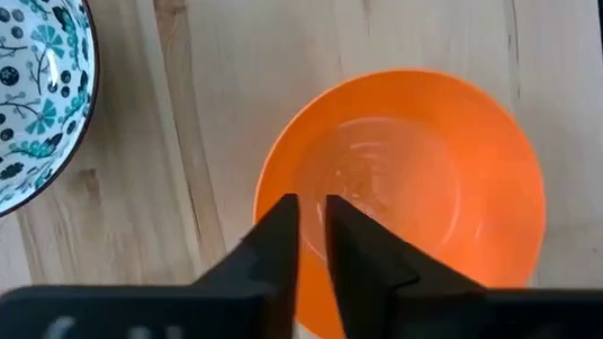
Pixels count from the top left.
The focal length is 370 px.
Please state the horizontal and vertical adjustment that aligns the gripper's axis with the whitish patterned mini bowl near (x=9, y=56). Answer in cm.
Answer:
left: 14.0 centimeters, then up: 3.9 centimeters
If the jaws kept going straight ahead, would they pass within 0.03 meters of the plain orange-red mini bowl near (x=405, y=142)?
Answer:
no
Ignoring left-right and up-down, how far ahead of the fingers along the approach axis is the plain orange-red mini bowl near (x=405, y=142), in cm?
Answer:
8.6 centimeters
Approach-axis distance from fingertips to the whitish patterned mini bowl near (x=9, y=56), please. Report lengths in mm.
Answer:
78 millimeters
